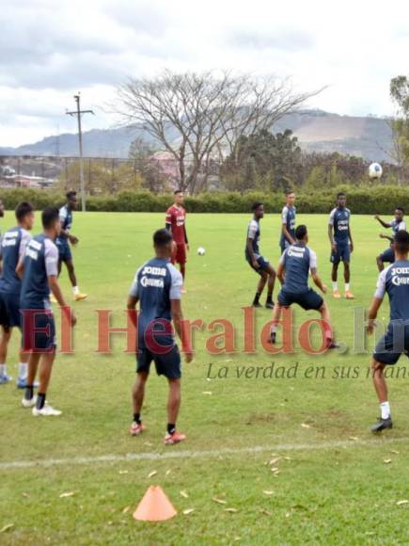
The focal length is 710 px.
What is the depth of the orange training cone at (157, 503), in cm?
534.4
